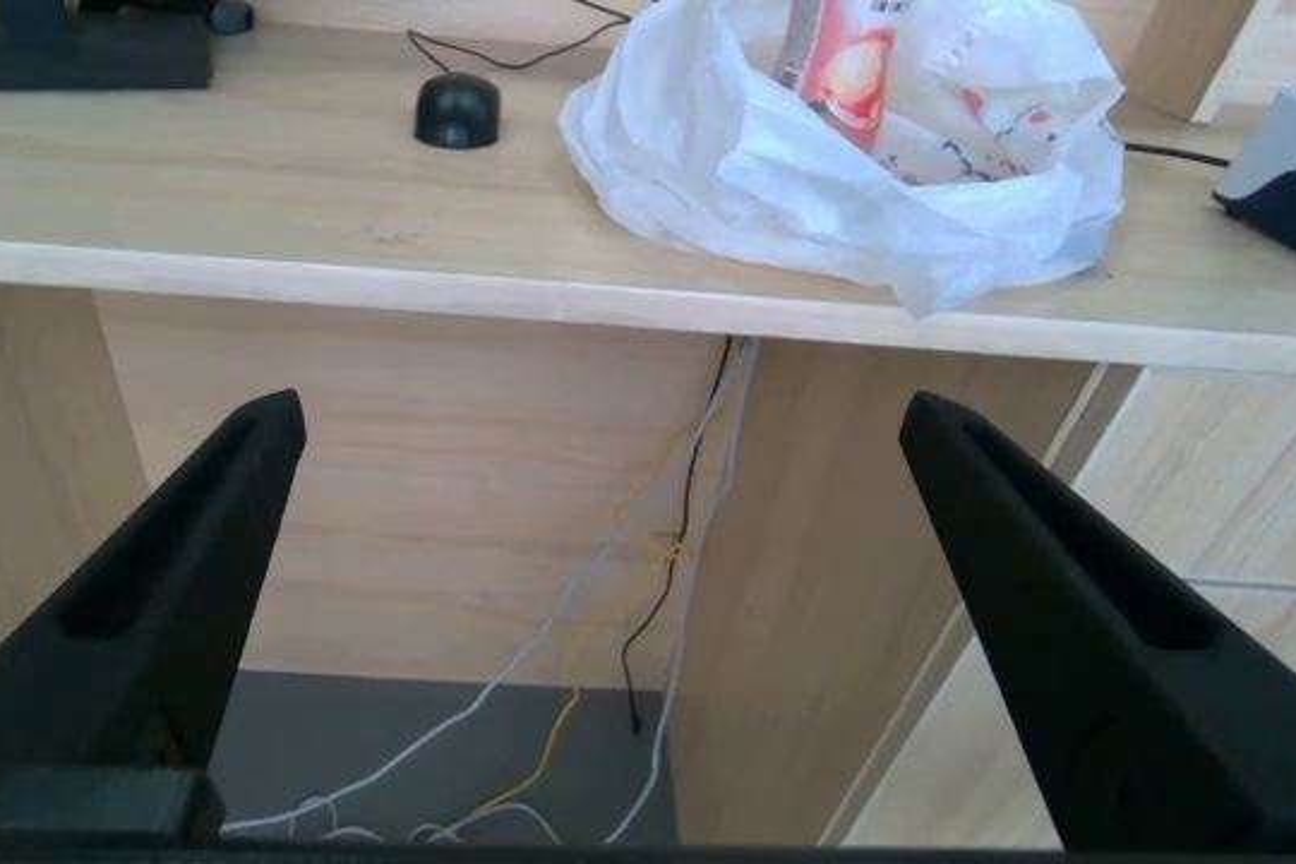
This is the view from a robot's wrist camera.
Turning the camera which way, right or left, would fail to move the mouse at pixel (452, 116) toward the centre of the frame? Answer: right
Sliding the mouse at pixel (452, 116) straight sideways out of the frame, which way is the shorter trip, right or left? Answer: left
